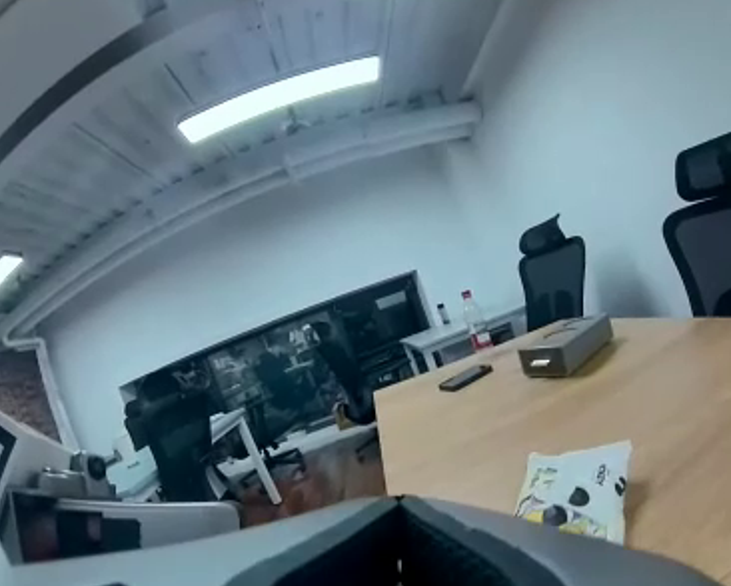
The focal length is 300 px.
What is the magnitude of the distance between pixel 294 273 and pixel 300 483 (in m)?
1.941

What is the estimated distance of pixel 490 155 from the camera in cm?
254.5

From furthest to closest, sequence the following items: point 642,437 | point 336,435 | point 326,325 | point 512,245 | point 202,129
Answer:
1. point 336,435
2. point 512,245
3. point 326,325
4. point 202,129
5. point 642,437

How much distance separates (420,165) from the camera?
308.5 centimetres

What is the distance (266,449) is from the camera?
98.23 inches

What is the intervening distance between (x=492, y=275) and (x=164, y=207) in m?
3.180

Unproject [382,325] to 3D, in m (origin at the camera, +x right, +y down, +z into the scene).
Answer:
(0.172, 0.325, 3.091)

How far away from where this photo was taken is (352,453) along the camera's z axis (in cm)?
235.5

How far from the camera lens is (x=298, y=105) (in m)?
2.621

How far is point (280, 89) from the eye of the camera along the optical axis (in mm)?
1640

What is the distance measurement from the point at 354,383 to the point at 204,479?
121.7cm

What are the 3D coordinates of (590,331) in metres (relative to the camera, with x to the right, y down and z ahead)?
(0.499, 0.067, 0.563)

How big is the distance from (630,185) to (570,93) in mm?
669

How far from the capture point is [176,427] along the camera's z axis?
1160mm

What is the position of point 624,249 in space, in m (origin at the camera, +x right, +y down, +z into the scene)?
(1.464, -0.319, 1.401)

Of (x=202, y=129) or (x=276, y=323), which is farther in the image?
(x=276, y=323)

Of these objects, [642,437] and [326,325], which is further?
[326,325]

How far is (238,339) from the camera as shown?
306.4cm

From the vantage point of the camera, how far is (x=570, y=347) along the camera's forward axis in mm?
523

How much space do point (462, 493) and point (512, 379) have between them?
1.347 feet

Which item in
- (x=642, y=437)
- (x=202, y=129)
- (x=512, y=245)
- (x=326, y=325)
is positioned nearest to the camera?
(x=642, y=437)

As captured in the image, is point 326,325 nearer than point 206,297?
Yes

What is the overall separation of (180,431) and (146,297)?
2453 mm
